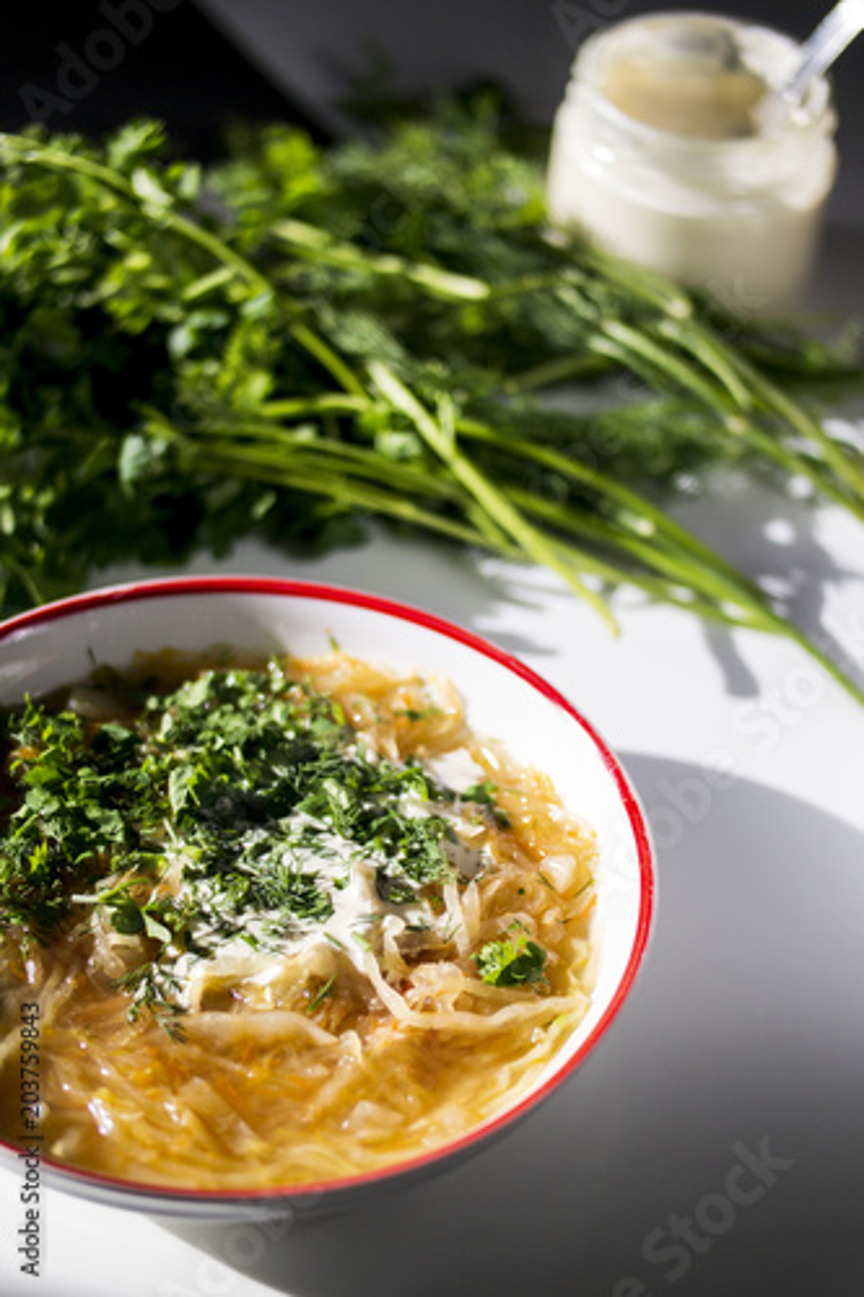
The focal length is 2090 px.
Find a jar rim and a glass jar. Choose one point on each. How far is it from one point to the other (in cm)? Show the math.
Jar rim: pixel (701, 143), depth ≈ 53.5 cm
Glass jar: pixel (696, 156), depth ≈ 53.8 cm
Gap in the image plane ≈ 0.3 cm
Depth gap = 53.8 - 53.5 = 0.3 cm
Distance = sqrt(gap in the image plane^2 + depth gap^2) = sqrt(0.3^2 + 0.3^2) = 0.4 cm
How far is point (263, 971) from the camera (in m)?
0.399
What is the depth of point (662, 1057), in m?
0.419
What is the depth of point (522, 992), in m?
0.404
